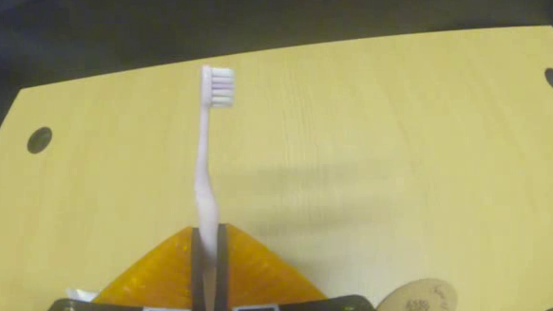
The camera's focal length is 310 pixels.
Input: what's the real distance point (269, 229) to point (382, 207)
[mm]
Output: Best guess: 123 mm.
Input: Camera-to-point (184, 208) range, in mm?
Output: 336 mm from the camera.
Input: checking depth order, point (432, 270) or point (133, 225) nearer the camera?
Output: Point (432, 270), it seems.
